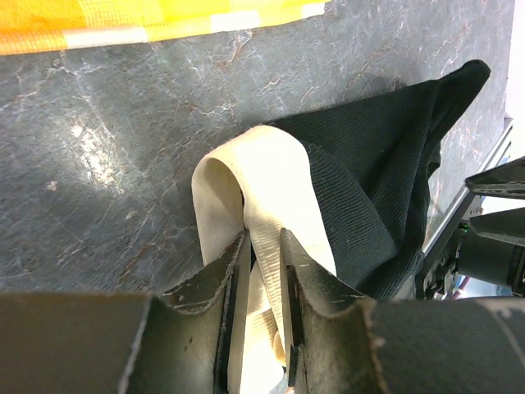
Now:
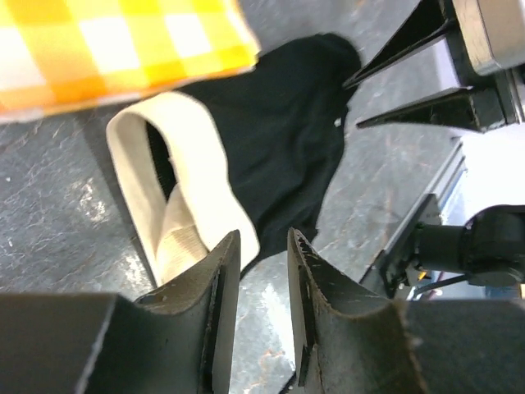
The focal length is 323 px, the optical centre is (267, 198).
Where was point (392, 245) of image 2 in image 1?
[430, 248]
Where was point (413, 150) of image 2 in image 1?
[470, 134]
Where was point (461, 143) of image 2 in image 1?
[511, 126]
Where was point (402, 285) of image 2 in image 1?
[436, 293]
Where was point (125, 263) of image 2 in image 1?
hidden
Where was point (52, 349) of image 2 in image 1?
on the gripper
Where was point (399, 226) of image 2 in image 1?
[440, 226]
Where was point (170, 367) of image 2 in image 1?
on the gripper
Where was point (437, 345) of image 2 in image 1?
on the gripper
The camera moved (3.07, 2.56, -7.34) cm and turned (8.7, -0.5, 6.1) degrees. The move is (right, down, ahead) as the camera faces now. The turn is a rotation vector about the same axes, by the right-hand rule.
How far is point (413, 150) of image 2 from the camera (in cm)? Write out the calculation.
Same point in image 1: (470, 134)
Lens distortion: small
Without the rotation = (470, 134) rotated by (-8.7, 0.5, -6.1) degrees = (464, 163)
Shift in x = 464 − 413 = 51 px
Pixels from centre = 464 − 267 = 197 px
Depth = (focal length × move right − pixels from centre × move ahead) / shift = (323 × 3.07 − 197 × (-7.34)) / 51 = (991.61 − (-1445.98)) / 51 = 2437.59 / 51 = 47.8 cm
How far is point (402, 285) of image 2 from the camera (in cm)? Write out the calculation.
Same point in image 1: (436, 293)
Lens distortion: small
Without the rotation = (436, 293) rotated by (-8.7, 0.5, -6.1) degrees = (461, 329)
Shift in x = 461 − 402 = 59 px
Pixels from centre = 461 − 267 = 194 px
Depth = (focal length × move right − pixels from centre × move ahead) / shift = (323 × 3.07 − 194 × (-7.34)) / 59 = (991.61 − (-1423.96)) / 59 = 2415.57 / 59 = 40.9 cm
